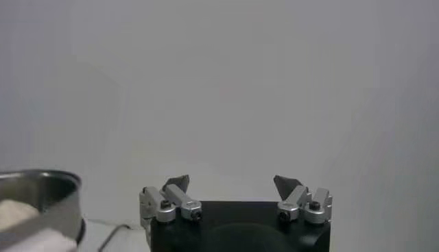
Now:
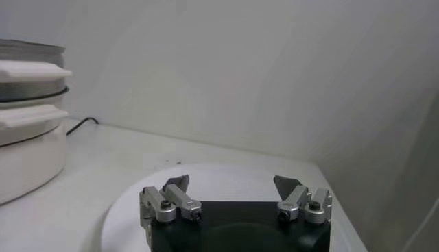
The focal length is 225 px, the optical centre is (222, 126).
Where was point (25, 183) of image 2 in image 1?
out of view
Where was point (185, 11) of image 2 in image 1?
[228, 105]
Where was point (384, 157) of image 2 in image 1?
out of view
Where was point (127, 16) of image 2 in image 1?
[164, 116]
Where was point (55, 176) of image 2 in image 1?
out of view
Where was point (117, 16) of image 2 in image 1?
[155, 117]
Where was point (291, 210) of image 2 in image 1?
on the gripper
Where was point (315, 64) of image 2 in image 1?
[419, 157]
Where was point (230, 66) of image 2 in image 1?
[291, 164]
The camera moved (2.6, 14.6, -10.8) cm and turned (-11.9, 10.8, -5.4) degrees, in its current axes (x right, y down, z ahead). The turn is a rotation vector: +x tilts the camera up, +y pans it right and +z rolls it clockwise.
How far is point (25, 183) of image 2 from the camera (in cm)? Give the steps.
In image 1: out of view, so can't triangulate
Depth ~ 32.9 cm
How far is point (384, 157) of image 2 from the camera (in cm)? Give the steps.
In image 1: out of view, so can't triangulate
Depth ~ 58.6 cm
